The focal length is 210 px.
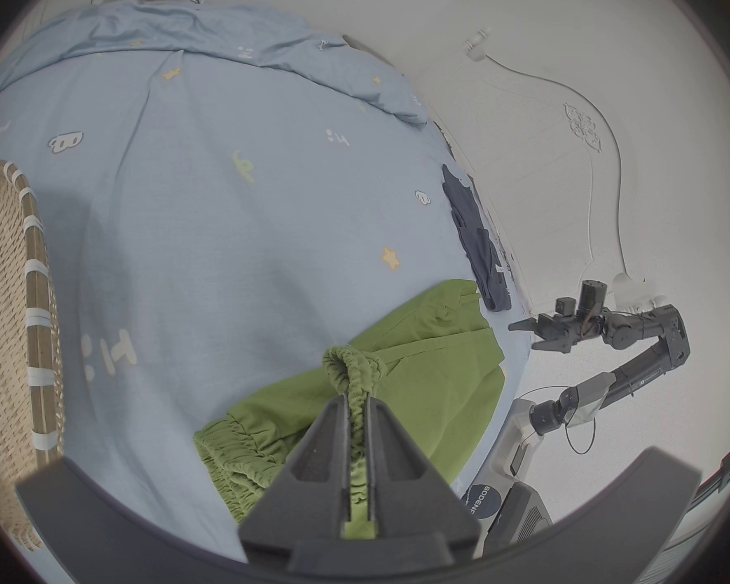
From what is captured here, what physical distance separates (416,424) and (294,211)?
0.867 feet

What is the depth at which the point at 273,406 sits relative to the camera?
0.436ft

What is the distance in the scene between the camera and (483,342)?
359 millimetres

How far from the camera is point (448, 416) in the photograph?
9.20 inches

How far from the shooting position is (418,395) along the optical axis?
0.210 m

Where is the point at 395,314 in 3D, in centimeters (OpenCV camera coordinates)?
(3.9, 2.9, 26.9)

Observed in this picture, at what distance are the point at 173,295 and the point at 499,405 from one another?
2.031 ft

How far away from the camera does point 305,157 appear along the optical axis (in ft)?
0.873

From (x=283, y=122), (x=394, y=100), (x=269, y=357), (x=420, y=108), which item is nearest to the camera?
(x=269, y=357)

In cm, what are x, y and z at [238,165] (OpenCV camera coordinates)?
(-14.2, -14.3, 19.7)

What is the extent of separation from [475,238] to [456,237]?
85 millimetres

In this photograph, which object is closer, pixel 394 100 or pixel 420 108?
pixel 394 100

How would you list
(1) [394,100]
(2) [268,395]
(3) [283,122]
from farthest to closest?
(1) [394,100], (3) [283,122], (2) [268,395]

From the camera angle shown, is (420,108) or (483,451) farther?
(420,108)

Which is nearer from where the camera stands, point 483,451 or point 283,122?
point 283,122

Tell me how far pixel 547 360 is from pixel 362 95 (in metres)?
1.135

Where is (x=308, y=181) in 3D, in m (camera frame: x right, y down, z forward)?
(-0.074, -0.146, 0.256)

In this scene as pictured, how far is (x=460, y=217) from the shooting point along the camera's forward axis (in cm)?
54.7

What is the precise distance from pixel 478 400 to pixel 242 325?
37.9 centimetres

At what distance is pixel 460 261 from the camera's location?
0.476 m

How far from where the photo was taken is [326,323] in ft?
0.708

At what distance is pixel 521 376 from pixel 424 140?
2.808 feet

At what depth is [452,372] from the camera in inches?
10.47
